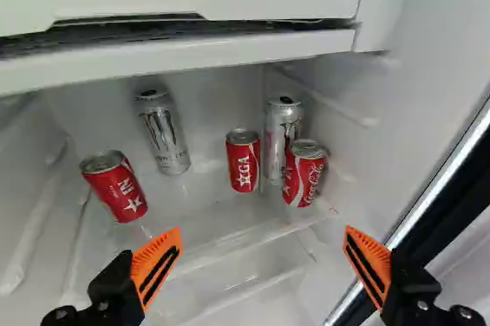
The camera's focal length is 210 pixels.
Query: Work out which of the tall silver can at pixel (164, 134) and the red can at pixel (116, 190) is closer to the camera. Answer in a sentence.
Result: The red can is closest.
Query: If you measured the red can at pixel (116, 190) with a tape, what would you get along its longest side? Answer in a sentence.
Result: I make the red can at pixel (116, 190) about 10.8 centimetres.
